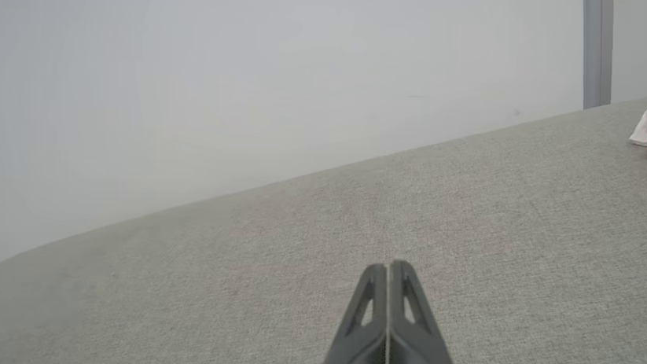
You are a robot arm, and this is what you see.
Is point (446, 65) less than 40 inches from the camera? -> yep
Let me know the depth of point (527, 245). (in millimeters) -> 242 millimeters
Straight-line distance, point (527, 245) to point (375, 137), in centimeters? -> 44 centimeters
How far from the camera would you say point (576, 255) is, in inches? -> 9 inches
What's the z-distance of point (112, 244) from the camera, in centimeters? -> 49 centimeters
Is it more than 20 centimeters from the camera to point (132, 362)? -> yep
